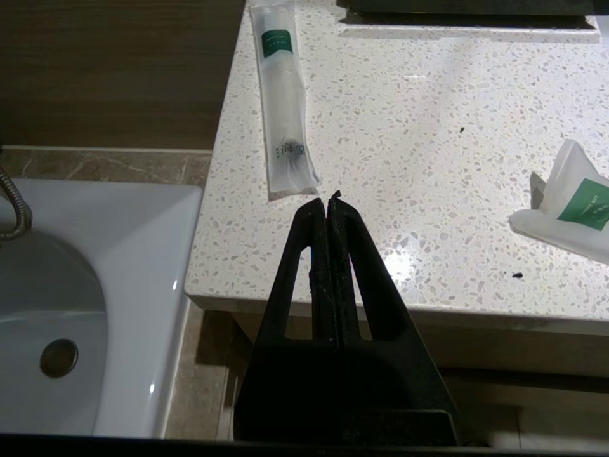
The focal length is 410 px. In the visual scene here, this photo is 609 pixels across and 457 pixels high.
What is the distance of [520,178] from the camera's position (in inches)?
11.47

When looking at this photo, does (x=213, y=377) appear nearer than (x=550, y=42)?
No

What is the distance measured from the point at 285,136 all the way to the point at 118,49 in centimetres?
30.3

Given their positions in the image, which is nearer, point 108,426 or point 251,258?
point 251,258

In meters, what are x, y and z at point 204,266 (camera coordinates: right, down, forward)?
(-0.067, 0.025, 0.271)

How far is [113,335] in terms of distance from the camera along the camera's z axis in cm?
47.7

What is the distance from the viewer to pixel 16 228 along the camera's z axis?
0.555 m

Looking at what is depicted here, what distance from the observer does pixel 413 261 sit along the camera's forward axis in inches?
10.42

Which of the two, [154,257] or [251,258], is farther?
[154,257]

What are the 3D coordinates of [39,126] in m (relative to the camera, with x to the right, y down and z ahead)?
(-0.407, -0.156, 0.610)

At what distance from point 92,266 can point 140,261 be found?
68 millimetres

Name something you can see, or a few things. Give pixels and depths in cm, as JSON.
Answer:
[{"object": "bathtub", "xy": [12, 304], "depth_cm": 86.2}]

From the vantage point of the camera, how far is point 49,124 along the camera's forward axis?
60.2 cm

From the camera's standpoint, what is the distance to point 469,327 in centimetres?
27.1

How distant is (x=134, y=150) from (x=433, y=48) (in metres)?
0.481

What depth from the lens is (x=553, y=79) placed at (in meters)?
0.334

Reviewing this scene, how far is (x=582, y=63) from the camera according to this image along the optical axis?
1.118 feet

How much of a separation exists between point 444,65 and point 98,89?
43.3 centimetres
